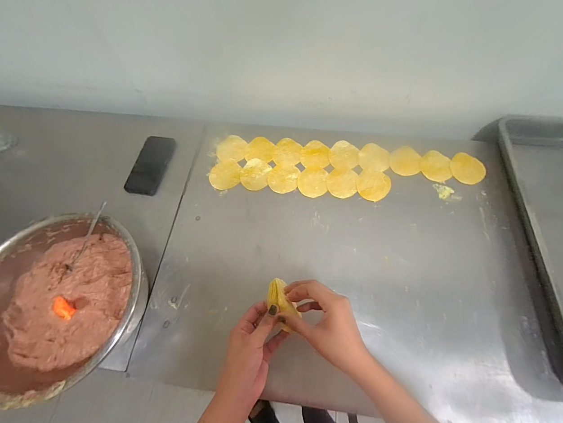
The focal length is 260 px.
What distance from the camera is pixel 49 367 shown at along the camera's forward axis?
41.9 centimetres

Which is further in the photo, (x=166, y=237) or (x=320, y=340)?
(x=166, y=237)

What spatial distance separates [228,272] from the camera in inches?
20.75

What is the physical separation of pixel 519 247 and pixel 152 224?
2.583 feet

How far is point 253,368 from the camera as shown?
316mm

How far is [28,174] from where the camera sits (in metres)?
0.767

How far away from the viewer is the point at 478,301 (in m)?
0.484

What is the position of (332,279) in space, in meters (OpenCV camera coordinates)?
(0.102, 0.137, 0.516)

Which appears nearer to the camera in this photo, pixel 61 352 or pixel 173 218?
pixel 61 352

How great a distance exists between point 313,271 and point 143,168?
488 mm

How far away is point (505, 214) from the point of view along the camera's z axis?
0.572 metres

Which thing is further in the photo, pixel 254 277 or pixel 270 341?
pixel 254 277

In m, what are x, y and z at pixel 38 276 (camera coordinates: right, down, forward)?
(-0.416, 0.111, 0.439)

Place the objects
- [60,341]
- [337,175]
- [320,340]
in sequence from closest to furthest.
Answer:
1. [320,340]
2. [60,341]
3. [337,175]

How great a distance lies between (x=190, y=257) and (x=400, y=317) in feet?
1.425

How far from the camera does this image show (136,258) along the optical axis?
16.90 inches

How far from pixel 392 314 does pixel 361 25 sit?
616mm

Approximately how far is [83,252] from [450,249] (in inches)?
27.82

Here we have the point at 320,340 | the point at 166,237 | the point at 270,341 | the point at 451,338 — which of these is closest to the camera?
the point at 320,340

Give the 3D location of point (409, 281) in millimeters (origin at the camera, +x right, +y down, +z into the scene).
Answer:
(252, 138, 506)

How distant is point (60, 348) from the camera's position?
419 millimetres

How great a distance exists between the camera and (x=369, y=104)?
25.41 inches

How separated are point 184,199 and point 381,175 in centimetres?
47.2
